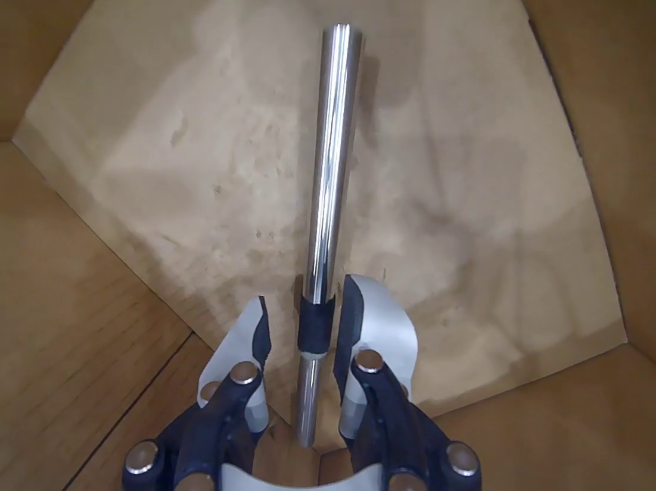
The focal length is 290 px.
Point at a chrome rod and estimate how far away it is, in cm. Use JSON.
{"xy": [332, 150], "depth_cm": 11.1}
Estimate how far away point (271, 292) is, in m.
0.171
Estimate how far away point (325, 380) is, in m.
0.195
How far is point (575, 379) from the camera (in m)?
0.165
